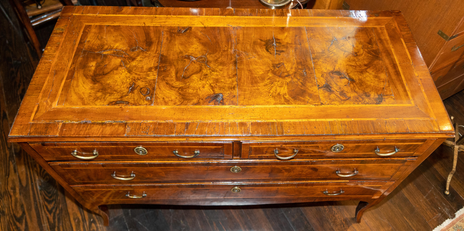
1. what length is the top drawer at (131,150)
The actual length of the top drawer at (131,150) is close to 21.2 inches.
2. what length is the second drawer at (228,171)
The actual length of the second drawer at (228,171) is close to 43.2 inches.
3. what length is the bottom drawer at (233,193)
The actual length of the bottom drawer at (233,193) is close to 42.3 inches.
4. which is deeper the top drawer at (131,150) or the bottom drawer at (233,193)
Depth comparison of the top drawer at (131,150) and the bottom drawer at (233,193): the farther is the bottom drawer.
